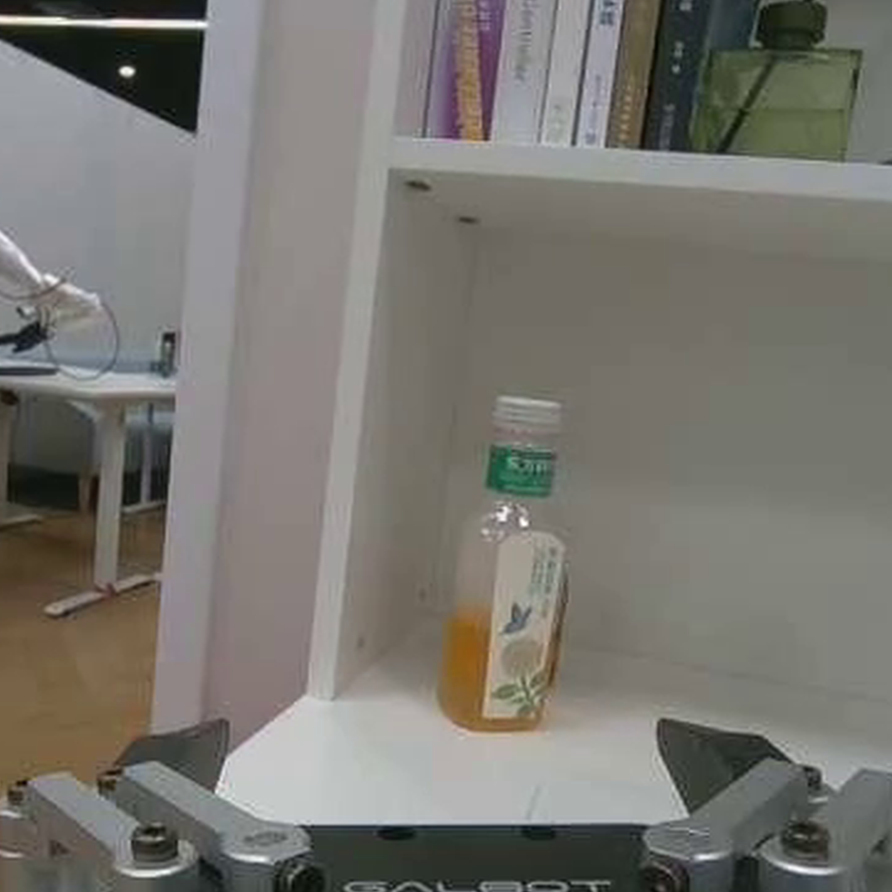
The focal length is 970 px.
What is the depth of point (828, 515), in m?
0.740
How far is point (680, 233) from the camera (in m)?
0.682
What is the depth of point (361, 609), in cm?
64.7
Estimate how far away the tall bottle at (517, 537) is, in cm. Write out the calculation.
True size ≈ 20.1 cm
Opposite edges: (490, 729), (537, 401)
Apparent size = √((537 - 490)² + (729 - 401)²) = 331 px
Distance = focal length · true size / apparent size = 970 · 20.1 / 331 = 58.9 cm
